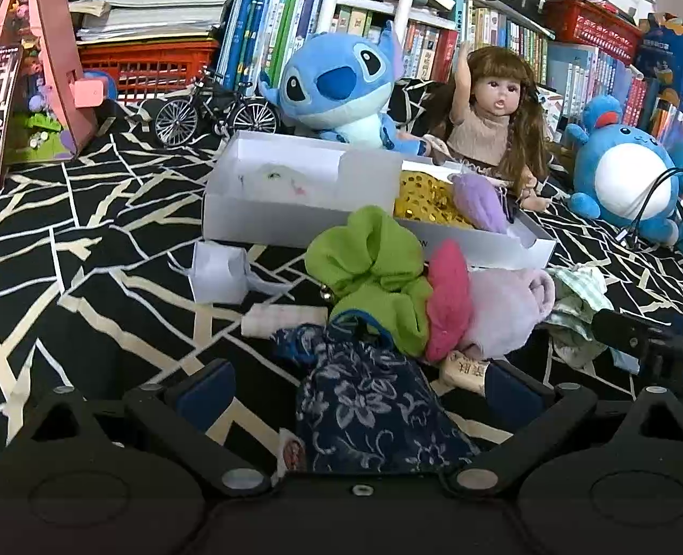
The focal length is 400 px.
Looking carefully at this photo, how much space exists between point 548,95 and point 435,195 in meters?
0.467

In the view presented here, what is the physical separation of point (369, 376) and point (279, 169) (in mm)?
209

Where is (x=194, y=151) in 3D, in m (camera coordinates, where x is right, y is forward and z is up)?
(-0.187, 0.464, 0.157)

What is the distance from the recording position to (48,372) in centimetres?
14.7

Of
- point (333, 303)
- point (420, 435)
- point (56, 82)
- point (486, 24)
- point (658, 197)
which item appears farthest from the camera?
point (486, 24)

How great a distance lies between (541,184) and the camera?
601mm

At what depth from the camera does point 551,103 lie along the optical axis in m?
0.616

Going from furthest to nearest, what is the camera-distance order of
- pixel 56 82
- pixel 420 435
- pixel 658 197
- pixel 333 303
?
pixel 658 197, pixel 56 82, pixel 333 303, pixel 420 435

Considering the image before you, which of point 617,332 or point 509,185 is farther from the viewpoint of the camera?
point 509,185

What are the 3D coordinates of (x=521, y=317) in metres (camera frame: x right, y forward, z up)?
(0.096, 0.198, -0.022)

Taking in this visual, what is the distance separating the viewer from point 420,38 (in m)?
0.559

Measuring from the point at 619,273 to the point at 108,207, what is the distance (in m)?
0.536

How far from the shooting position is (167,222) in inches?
11.33

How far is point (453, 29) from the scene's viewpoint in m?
0.537

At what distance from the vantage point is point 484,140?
21.18 inches

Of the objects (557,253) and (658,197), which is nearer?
(557,253)

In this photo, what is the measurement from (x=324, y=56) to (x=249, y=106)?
0.134m

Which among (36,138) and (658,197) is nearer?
(36,138)

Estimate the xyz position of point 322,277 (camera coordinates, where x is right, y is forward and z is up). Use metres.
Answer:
(-0.010, 0.220, 0.000)

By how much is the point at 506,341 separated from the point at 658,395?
0.127m

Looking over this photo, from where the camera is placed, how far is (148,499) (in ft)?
0.169

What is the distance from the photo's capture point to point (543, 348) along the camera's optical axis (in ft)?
0.790

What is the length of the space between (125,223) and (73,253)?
53mm
